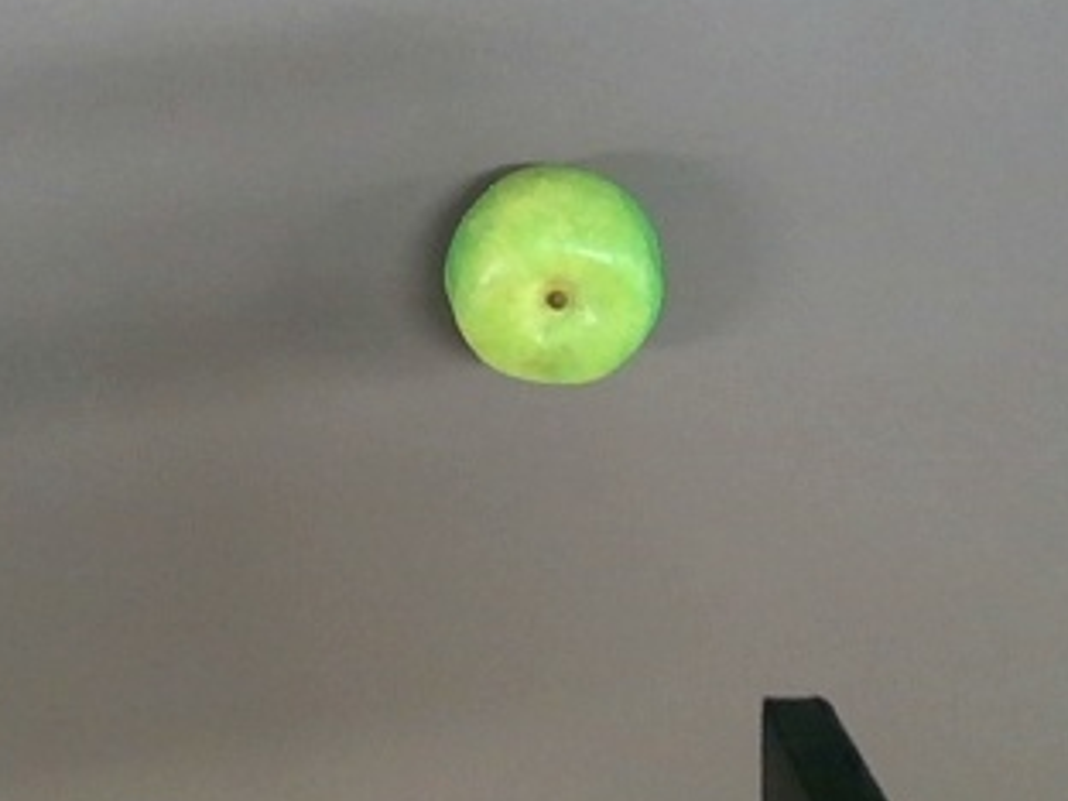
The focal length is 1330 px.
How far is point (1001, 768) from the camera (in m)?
0.60
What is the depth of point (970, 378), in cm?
55.4
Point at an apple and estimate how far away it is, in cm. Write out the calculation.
Location: (556, 265)
Edge pixels: (446, 273), (662, 273)
Size in the image = 662 - 446 = 216 px
True size ~ 7.9 cm
Depth = focal length * true size / size in the image = 1330 * 7.9 / 216 = 48.6 cm
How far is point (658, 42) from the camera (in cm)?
52.0
